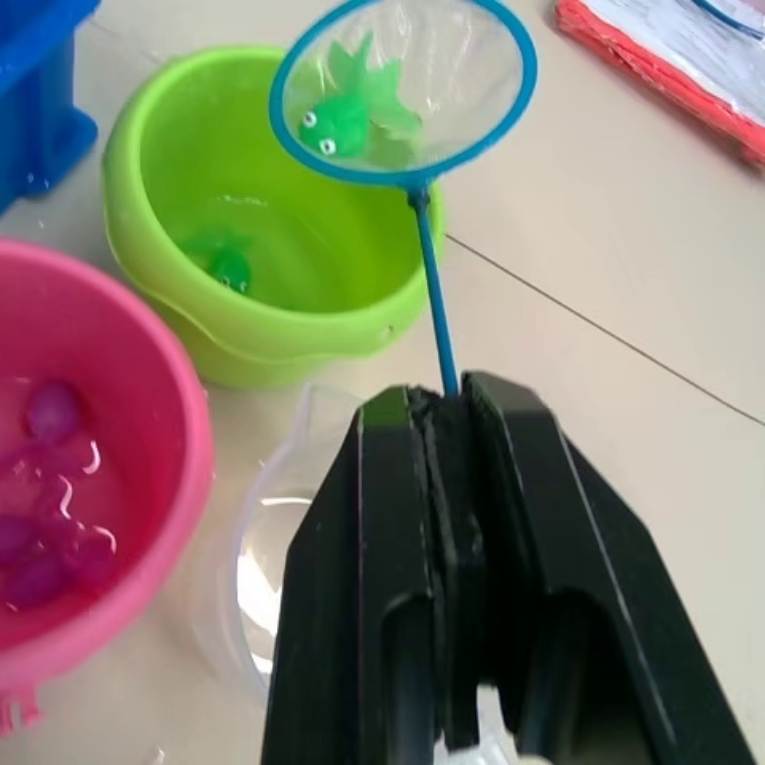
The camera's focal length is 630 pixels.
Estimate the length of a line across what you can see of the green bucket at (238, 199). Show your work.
Real span ≈ 11.0 cm
Edges: (149, 80), (355, 355)
Apparent span = √((355 - 149)² + (355 - 80)²) = 344 px
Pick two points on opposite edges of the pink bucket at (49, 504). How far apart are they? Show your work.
Real span ≈ 10.7 cm
Edges: (49, 252), (49, 679)
Apparent span = 679 - 252 = 427 px
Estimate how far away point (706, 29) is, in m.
0.515
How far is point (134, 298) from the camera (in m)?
0.175
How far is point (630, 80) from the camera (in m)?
0.476
